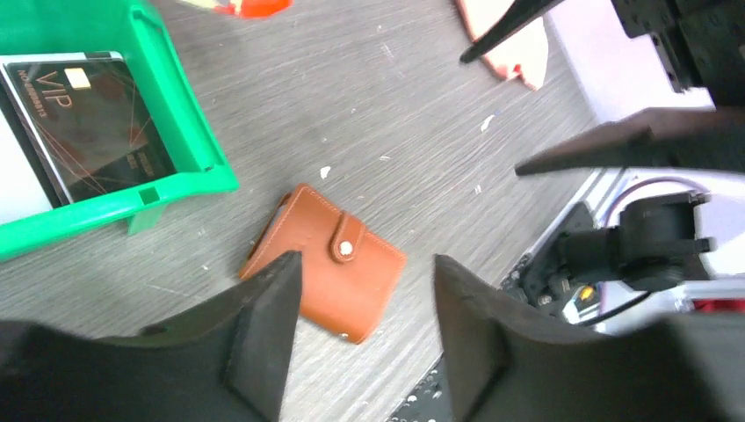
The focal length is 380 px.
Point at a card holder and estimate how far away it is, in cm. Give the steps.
Pixel: (352, 263)
Opposite edges: (266, 226), (388, 301)
Size in pixels = sqrt((388 - 266)**2 + (301 - 226)**2) = 143 px
True size ~ 10.6 cm
Distance = focal length * true size / size in pixels = 380 * 10.6 / 143 = 28.2 cm
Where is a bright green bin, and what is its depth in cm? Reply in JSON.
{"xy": [45, 25], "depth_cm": 19.6}
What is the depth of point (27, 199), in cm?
19.0
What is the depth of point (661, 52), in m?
0.183
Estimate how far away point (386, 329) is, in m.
0.310
